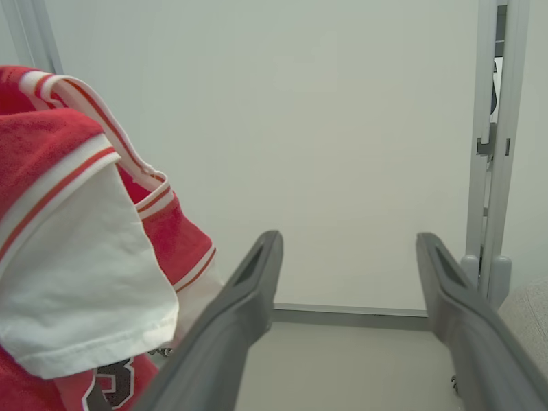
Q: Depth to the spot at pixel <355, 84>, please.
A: About 67.2 cm
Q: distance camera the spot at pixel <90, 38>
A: About 84.7 cm
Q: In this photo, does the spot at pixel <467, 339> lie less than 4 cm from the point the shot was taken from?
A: No
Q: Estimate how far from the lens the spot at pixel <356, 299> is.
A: About 83.0 cm
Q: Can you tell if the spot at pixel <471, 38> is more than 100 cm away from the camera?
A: No
